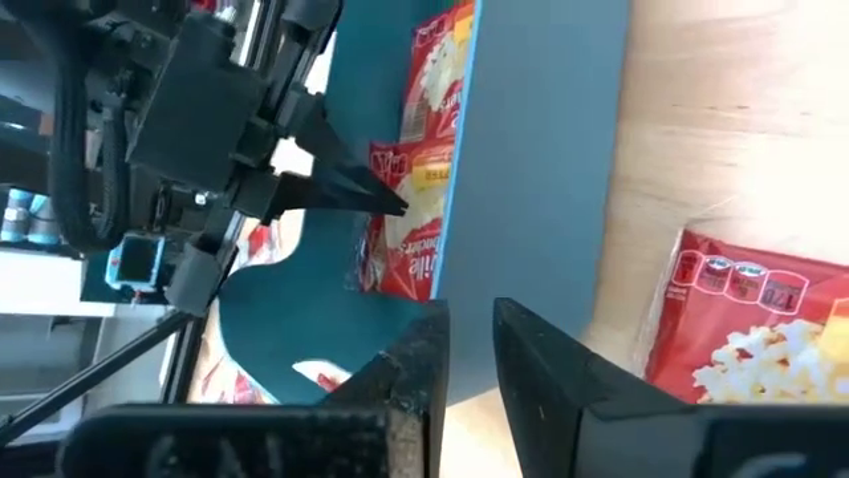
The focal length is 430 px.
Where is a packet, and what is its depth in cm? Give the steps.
Position in the image: (411, 165)
Opposite edges: (391, 294), (412, 144)
Span in pixels = sqrt((412 - 391)**2 + (294 - 144)**2) = 151 px
Physical span ~ 9.5 cm
Depth = focal length * physical span / span in pixels = 430 * 9.5 / 151 = 27.1 cm
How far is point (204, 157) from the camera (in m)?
0.174
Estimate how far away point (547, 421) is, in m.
0.070
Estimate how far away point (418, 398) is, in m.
0.059
